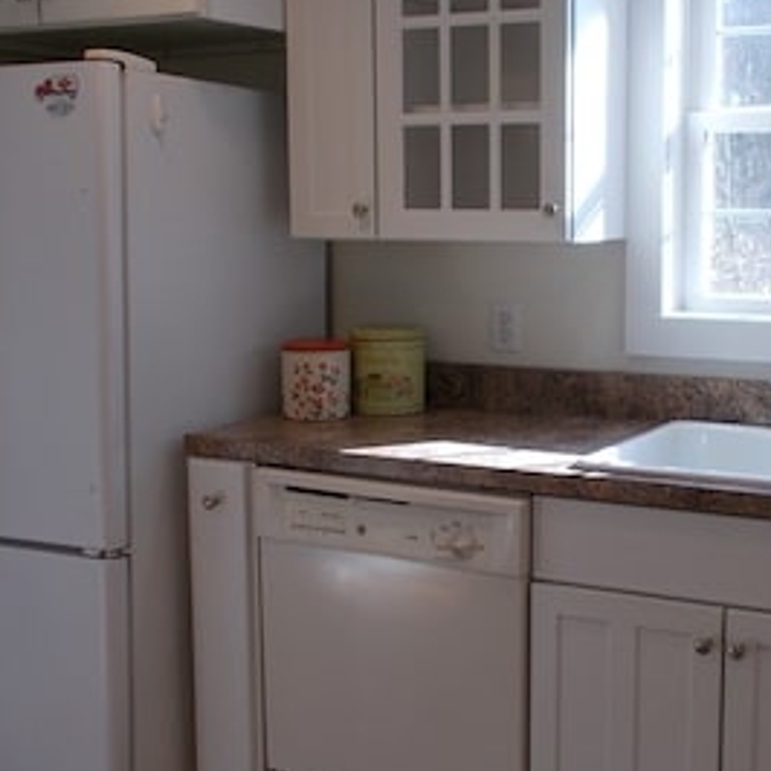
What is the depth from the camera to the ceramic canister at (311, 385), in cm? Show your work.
Edges: (315, 339), (315, 422)
Actual size parallel to the image plane ≈ 18.3 cm
Size in pixels = 422 - 339 = 83 px
Focal length ≈ 1340 px
Distance from the camera = focal length × actual size / size in pixels = 1340 × 18.3 / 83 = 295.4 cm
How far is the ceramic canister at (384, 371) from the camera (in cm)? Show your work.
Edges: (388, 326), (388, 416)
Actual size parallel to the image plane ≈ 20.5 cm
Size in pixels = 416 - 326 = 90 px
Distance from the camera = focal length × actual size / size in pixels = 1340 × 20.5 / 90 = 305.2 cm
